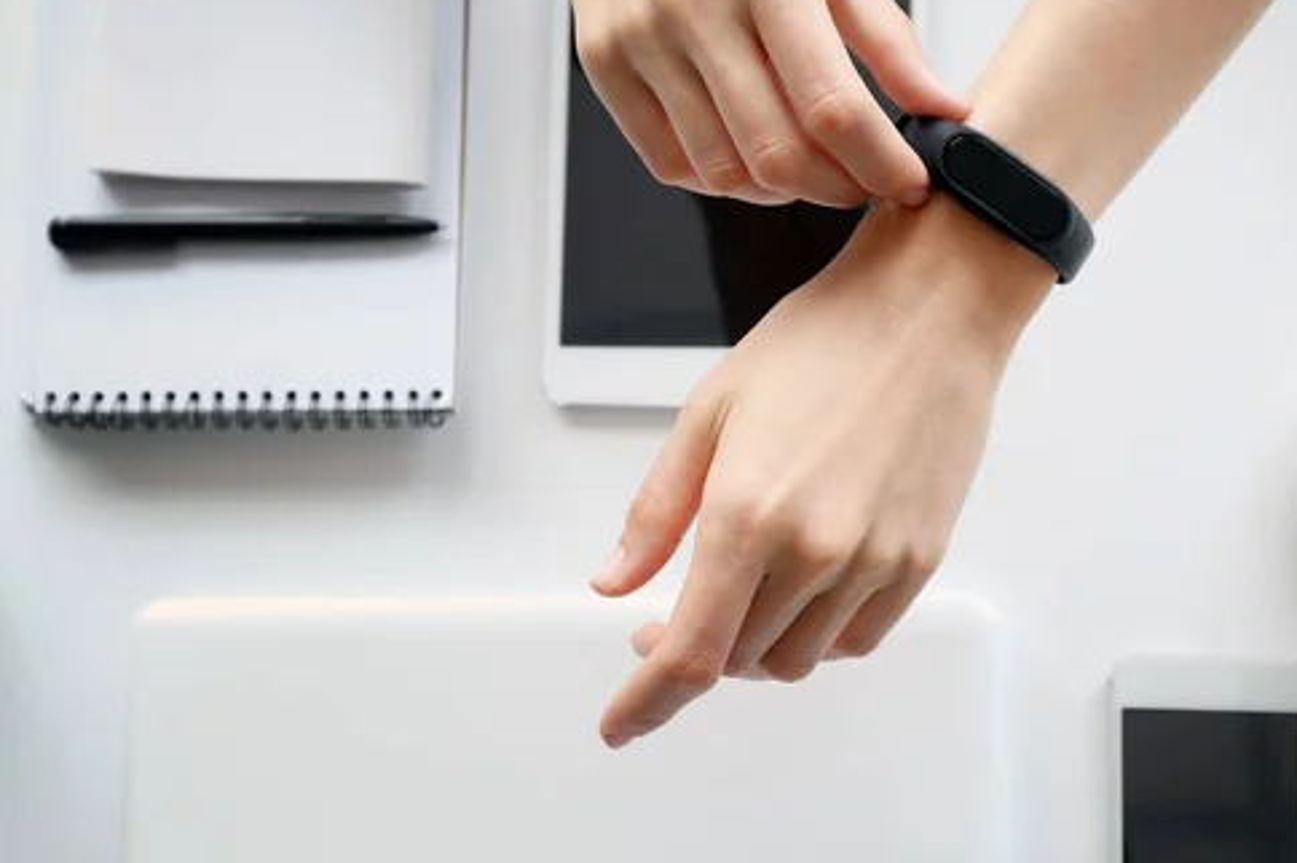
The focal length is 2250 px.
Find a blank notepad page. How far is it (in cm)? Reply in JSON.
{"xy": [271, 6], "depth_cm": 79.0}
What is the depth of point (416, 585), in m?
0.782
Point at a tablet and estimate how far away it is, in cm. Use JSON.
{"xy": [684, 242], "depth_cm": 78.0}
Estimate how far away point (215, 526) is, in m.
0.793
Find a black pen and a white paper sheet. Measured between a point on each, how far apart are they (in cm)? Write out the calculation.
Black pen: pixel (226, 229), depth ≈ 78.8 cm
White paper sheet: pixel (234, 290), depth ≈ 79.1 cm
Offset across the image ≈ 2.2 cm
Depth offset = 79.1 - 78.8 = 0.3 cm
Straight-line distance = sqrt(offset across the image^2 + depth offset^2) = sqrt(2.2^2 + 0.3^2) = 2.2 cm
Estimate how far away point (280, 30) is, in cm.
78.9
